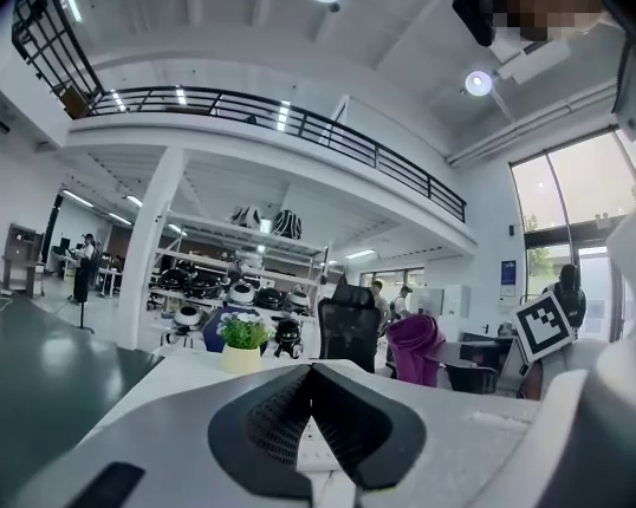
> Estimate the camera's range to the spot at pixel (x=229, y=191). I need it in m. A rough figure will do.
3.09 m.
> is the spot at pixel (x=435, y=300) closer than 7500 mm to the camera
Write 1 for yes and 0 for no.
1
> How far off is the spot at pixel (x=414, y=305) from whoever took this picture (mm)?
3740 mm.
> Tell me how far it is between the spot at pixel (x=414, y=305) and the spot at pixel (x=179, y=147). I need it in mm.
5003 mm.
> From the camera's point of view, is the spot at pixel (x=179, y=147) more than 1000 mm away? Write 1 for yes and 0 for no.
1
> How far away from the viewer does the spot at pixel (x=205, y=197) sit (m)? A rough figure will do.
3.37 m.
